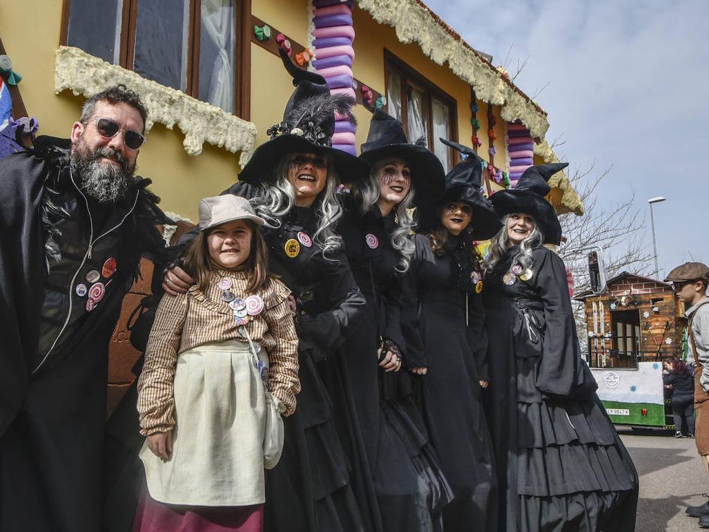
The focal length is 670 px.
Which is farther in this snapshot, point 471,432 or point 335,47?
point 335,47

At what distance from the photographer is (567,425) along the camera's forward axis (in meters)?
4.44

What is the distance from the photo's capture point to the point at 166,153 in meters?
4.13

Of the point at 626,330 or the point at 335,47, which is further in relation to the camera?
the point at 626,330

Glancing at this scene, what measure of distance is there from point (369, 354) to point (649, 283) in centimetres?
1706

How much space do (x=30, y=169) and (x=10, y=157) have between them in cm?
11

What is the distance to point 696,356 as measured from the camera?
6200 millimetres

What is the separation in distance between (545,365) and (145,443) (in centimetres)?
289

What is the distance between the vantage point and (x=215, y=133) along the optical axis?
4.41 m

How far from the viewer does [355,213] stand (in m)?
3.94

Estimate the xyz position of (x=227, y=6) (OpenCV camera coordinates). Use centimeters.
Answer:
(-95, -193, 493)

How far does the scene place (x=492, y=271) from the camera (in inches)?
191

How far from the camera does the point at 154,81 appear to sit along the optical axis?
13.8 feet

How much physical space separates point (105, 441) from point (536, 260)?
3.22m

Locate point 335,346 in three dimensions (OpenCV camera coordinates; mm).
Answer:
(-92, 395, 3266)

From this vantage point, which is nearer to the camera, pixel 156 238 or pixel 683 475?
pixel 156 238

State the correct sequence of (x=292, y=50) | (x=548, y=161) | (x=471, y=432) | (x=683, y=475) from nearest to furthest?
(x=471, y=432)
(x=292, y=50)
(x=683, y=475)
(x=548, y=161)

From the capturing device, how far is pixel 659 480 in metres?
8.27

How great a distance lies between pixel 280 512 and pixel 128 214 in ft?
4.75

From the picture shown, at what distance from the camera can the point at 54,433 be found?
2.50 metres

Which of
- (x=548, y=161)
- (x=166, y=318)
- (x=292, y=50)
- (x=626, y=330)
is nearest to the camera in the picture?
(x=166, y=318)

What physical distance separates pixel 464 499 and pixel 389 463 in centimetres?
74

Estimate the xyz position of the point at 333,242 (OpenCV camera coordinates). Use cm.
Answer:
(-11, -12, 345)
